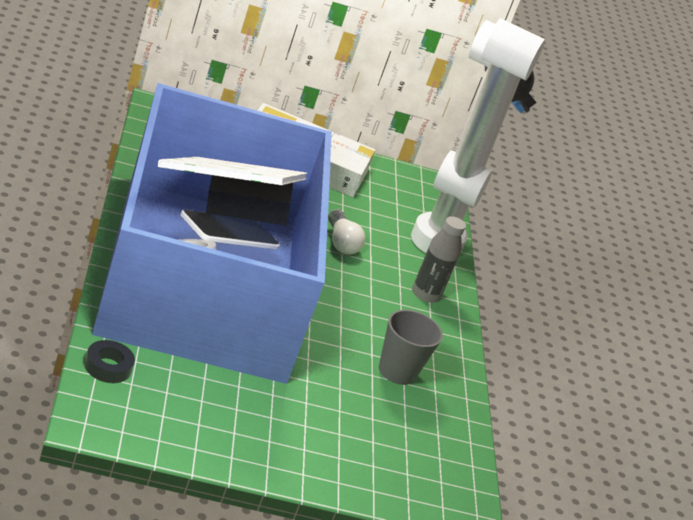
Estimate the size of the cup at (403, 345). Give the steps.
True size ≈ 10.0 cm
Edge pixels: (383, 376), (424, 315)
Size in the image = √((424 − 383)² + (376 − 315)²) = 73 px
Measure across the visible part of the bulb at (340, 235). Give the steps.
True size ≈ 4.3 cm
Edge pixels: (333, 243), (353, 222)
Size in the image = √((353 − 333)² + (243 − 222)²) = 29 px
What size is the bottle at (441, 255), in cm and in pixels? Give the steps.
True size ≈ 13.5 cm
Edge pixels: (423, 300), (457, 218)
Size in the image = √((457 − 423)² + (300 − 218)²) = 89 px
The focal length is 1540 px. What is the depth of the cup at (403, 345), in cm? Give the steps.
Distance = focal length × true size / size in the image = 1540 × 10.0 / 73 = 211.0 cm
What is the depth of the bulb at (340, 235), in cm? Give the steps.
Distance = focal length × true size / size in the image = 1540 × 4.3 / 29 = 228.3 cm
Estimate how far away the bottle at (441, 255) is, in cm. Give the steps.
Distance = focal length × true size / size in the image = 1540 × 13.5 / 89 = 233.6 cm
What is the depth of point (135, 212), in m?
2.21
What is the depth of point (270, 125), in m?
2.22
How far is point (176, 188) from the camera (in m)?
2.28
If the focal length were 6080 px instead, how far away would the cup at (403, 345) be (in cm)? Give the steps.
Distance = focal length × true size / size in the image = 6080 × 10.0 / 73 = 832.9 cm
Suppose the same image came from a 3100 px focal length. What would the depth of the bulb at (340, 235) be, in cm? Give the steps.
Distance = focal length × true size / size in the image = 3100 × 4.3 / 29 = 459.7 cm
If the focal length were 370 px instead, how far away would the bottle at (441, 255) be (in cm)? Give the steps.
Distance = focal length × true size / size in the image = 370 × 13.5 / 89 = 56.1 cm
